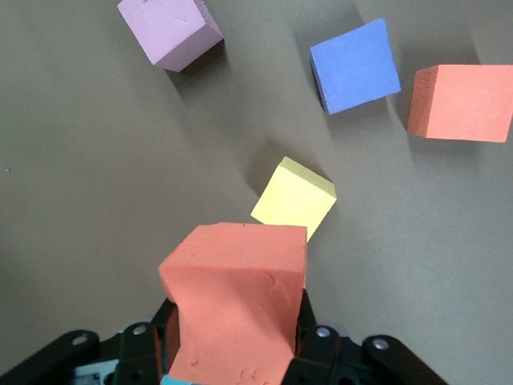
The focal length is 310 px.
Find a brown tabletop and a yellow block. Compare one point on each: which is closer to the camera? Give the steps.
Brown tabletop: at (97, 201), depth: about 40.9 cm
Yellow block: at (292, 198), depth: about 30.0 cm
Compare the depths: 30.0 < 40.9
Closer: yellow block
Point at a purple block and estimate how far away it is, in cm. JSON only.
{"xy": [167, 30], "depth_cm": 27.5}
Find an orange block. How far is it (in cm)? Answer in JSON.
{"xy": [236, 309], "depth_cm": 13.0}
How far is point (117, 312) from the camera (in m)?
0.455
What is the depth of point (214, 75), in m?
0.338
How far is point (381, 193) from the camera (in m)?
0.342
